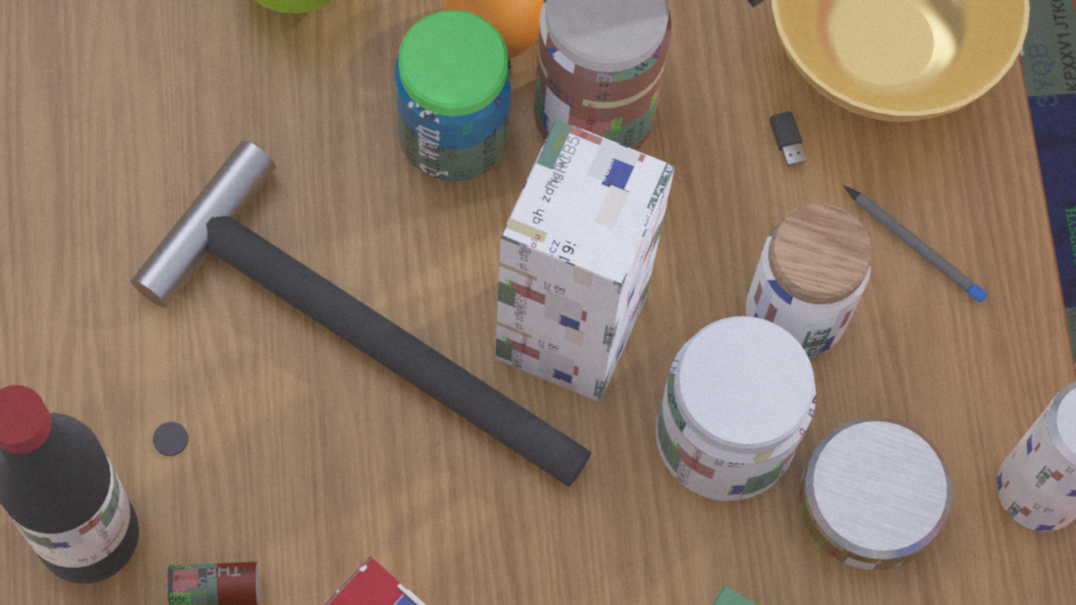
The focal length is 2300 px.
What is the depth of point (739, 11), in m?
1.463
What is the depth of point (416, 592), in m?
1.327
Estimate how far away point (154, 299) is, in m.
1.373
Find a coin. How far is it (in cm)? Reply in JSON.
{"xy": [170, 438], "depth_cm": 135.2}
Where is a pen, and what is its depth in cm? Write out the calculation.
Position in the image: (918, 245)
Endpoints: (843, 185), (984, 298)
Size in the image = √((984 - 843)² + (298 - 185)²) = 181 px
True size ≈ 11.0 cm
Distance = focal length × true size / size in the image = 2300 × 11.0 / 181 = 139.8 cm
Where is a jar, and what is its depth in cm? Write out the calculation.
Position in the image: (453, 95)
Endpoints: (396, 95), (510, 95)
Size in the image = 510 - 396 = 114 px
True size ≈ 6.6 cm
Distance = focal length × true size / size in the image = 2300 × 6.6 / 114 = 133.2 cm
